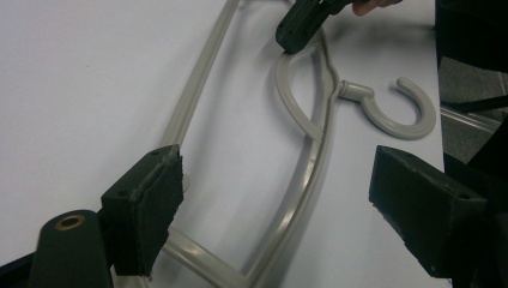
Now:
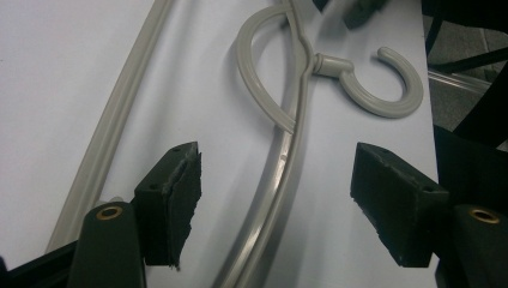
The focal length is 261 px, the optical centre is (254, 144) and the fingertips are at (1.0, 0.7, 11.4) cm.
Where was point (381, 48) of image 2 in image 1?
[400, 78]
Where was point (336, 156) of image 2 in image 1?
[356, 165]
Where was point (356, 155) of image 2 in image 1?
[376, 160]
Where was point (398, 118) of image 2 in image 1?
[411, 139]
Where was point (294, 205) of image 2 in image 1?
[317, 204]
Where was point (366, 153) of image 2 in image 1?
[388, 156]
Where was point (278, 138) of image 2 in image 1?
[307, 146]
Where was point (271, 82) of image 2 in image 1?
[303, 101]
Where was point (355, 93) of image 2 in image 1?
[374, 115]
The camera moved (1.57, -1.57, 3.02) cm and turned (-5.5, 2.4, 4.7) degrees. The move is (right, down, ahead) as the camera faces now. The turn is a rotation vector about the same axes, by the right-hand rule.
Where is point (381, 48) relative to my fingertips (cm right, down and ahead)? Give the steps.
Same point in image 1: (400, 78)
Lens distortion: small
Without the rotation = (400, 78) rotated by (5.5, -2.4, -4.7) degrees = (383, 41)
Shift in y = 41 - 48 = -7 px, too small to triangulate
Depth by eye ≈ 20.6 cm
Right of the camera ≈ 10.2 cm
Down from the camera ≈ -7.6 cm
Offset = (right, down, depth) - fingertips = (10.2, -7.6, 20.6) - (1.0, 0.7, 11.4) = (9.2, -8.3, 9.2) cm
Between the fingers? no
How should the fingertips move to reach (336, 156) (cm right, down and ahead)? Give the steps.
Same point in image 1: (356, 165)
Lens distortion: small
Without the rotation = (356, 165) rotated by (5.5, -2.4, -4.7) degrees = (344, 132)
Shift in y = 132 - 156 = -24 px
Pixels from centre = 132 - 144 = -12 px
Depth = (focal length * move down - pixels from centre * move ahead) / shift = (261 * (-1.57) - (-12) * 3.02) / (-24) = (-409.77 - (-36.24)) / (-24) = -373.53 / (-24) = 15.6 cm
Right of the camera = (x - centre x) * depth / focal length = (336 - 254) * 15.6 / 261 = 4.9 cm
Down from the camera = (y - centre y) * depth / focal length = (156 - 144) * 15.6 / 261 = 0.7 cm
Offset = (right, down, depth) - fingertips = (4.9, 0.7, 15.6) - (1.0, 0.7, 11.4) = (3.9, 0.0, 4.2) cm
Between the fingers? no
